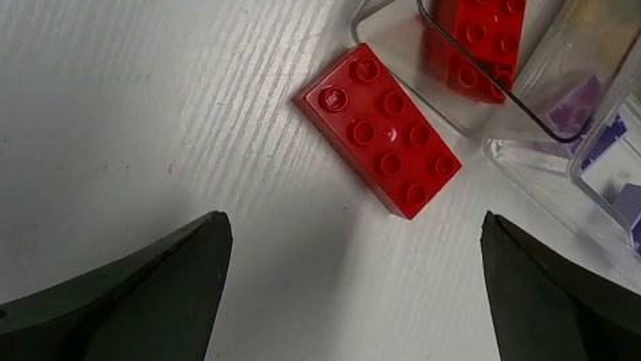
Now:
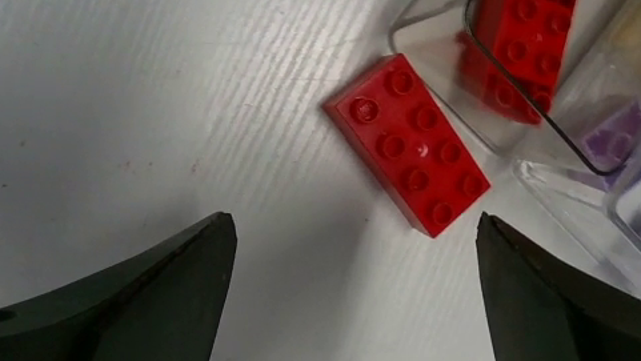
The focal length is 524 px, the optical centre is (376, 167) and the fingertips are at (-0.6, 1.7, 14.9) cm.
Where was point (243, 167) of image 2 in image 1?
[218, 165]
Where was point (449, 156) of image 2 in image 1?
[419, 138]
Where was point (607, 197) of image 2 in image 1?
[570, 163]
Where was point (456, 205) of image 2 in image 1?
[429, 186]
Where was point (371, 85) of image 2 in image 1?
[337, 75]
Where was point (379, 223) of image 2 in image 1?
[357, 210]
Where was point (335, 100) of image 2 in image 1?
[303, 92]
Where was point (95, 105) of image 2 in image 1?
[68, 112]
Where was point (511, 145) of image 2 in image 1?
[479, 127]
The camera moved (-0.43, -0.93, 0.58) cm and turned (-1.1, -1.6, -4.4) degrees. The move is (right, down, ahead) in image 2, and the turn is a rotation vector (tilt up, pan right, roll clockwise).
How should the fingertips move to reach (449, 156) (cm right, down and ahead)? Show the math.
Match in image 1: (419, 138)
Lens distortion: small
With the camera's turn undone = (419, 138) rotated by (1.1, 1.6, 4.4) degrees = (436, 132)
Parallax in y = 132 - 156 = -24 px
Pixels from centre = 132 - 167 = -35 px
Depth = (focal length × move down - pixels from centre × move ahead) / parallax = (524 × (-0.93) - (-35) × 0.58) / (-24) = (-487.32 - (-20.3)) / (-24) = -467.02 / (-24) = 19.5 cm
Right of the camera = (x - centre x) × depth / focal length = (449 - 376) × 19.5 / 524 = 2.7 cm
Down from the camera = (y - centre y) × depth / focal length = (156 - 167) × 19.5 / 524 = -0.4 cm
Offset = (right, down, depth) - fingertips = (2.7, -0.4, 19.5) - (-0.6, 1.7, 14.9) = (3.3, -2.1, 4.6) cm
Between the fingers? no
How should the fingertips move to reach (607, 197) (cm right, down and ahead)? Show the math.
Match in image 1: (570, 163)
Lens distortion: small
With the camera's turn undone = (570, 163) rotated by (1.1, 1.6, 4.4) degrees = (587, 168)
Parallax in y = 168 - 197 = -29 px
Pixels from centre = 168 - 167 = 1 px
Depth = (focal length × move down - pixels from centre × move ahead) / parallax = (524 × (-0.93) - 1 × 0.58) / (-29) = (-487.32 - 0.58) / (-29) = -487.9 / (-29) = 16.8 cm
Right of the camera = (x - centre x) × depth / focal length = (607 - 376) × 16.8 / 524 = 7.4 cm
Down from the camera = (y - centre y) × depth / focal length = (197 - 167) × 16.8 / 524 = 1.0 cm
Offset = (right, down, depth) - fingertips = (7.4, 1.0, 16.8) - (-0.6, 1.7, 14.9) = (8.0, -0.7, 1.9) cm
Between the fingers? no
